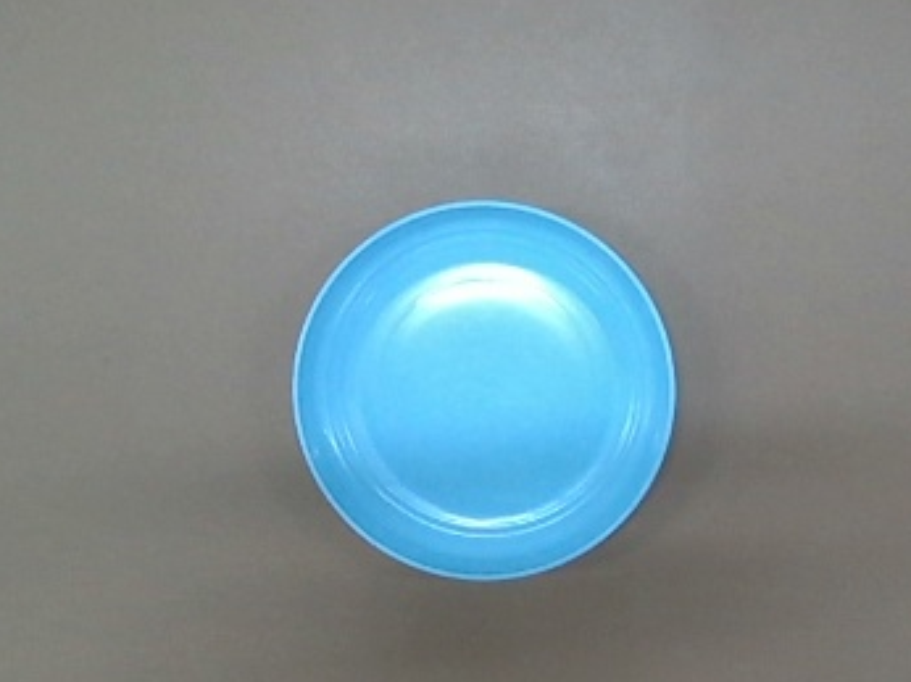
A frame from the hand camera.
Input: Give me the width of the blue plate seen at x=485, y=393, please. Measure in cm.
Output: Roughly 19.8 cm.
